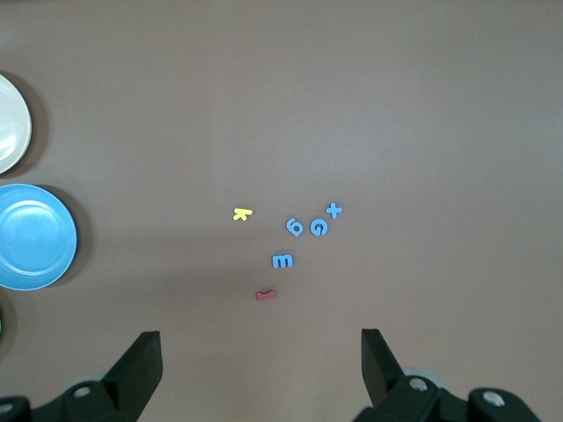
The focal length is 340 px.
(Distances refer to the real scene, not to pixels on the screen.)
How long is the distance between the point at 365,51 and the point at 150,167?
0.448 meters

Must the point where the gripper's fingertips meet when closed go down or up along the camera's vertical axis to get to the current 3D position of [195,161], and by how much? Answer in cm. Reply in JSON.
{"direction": "up", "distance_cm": 15.5}

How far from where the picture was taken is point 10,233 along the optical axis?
63.3 cm

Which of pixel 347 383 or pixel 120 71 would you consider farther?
pixel 347 383

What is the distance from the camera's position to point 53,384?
668 mm

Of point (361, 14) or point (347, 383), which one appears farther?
point (347, 383)

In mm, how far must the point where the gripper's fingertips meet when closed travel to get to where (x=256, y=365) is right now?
559

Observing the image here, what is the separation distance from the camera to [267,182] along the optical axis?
2.083 ft

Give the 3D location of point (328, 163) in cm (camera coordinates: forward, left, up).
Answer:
(63.2, -8.4, 9.2)

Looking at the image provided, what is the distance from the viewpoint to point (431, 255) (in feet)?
2.130

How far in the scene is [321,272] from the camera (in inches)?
25.63

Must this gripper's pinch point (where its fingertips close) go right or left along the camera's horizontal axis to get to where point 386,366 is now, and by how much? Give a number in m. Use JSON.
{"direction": "right", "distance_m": 0.046}

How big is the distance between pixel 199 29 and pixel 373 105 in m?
0.345

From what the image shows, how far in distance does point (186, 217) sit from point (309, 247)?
239 millimetres

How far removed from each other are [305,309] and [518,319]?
420 millimetres

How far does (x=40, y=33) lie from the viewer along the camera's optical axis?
60.8 centimetres

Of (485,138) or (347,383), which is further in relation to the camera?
(347,383)

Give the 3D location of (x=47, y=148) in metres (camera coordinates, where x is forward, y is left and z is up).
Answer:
(0.627, 0.438, 0.120)

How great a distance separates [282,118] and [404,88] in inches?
9.02

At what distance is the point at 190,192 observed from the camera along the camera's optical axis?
636mm

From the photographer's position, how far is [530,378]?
673mm

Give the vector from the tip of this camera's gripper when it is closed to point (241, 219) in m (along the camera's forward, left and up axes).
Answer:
(0.477, 0.068, 0.047)

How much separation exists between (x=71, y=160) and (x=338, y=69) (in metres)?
0.521

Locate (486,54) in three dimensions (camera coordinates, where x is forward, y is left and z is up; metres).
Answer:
(0.615, -0.371, 0.289)

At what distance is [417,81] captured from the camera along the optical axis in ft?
2.033
